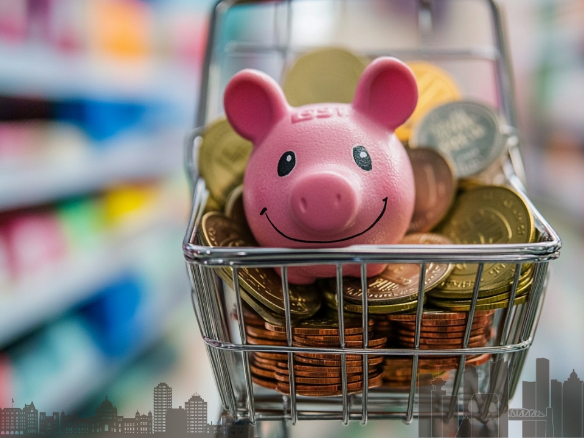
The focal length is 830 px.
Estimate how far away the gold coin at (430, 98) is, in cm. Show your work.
Opposite edges: (407, 62), (407, 142)
True size ≈ 2.3 cm
Size in the image = 142 − 62 = 80 px
Depth = focal length × true size / size in the image = 830 × 2.3 / 80 = 23.9 cm
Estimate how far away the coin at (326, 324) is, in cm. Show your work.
Opposite edges: (264, 324), (374, 324)
True size ≈ 2.2 cm
Size in the image = 374 − 264 = 110 px
Depth = focal length × true size / size in the image = 830 × 2.2 / 110 = 16.6 cm
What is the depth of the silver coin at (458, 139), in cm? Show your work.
Opposite edges: (429, 111), (498, 159)
True size ≈ 2.2 cm
Size in the image = √((498 − 429)² + (159 − 111)²) = 84 px
Depth = focal length × true size / size in the image = 830 × 2.2 / 84 = 21.7 cm
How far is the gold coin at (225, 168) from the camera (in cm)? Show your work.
Opposite edges: (222, 117), (220, 208)
True size ≈ 2.2 cm
Size in the image = √((222 − 220)² + (208 − 117)²) = 91 px
Depth = focal length × true size / size in the image = 830 × 2.2 / 91 = 20.1 cm
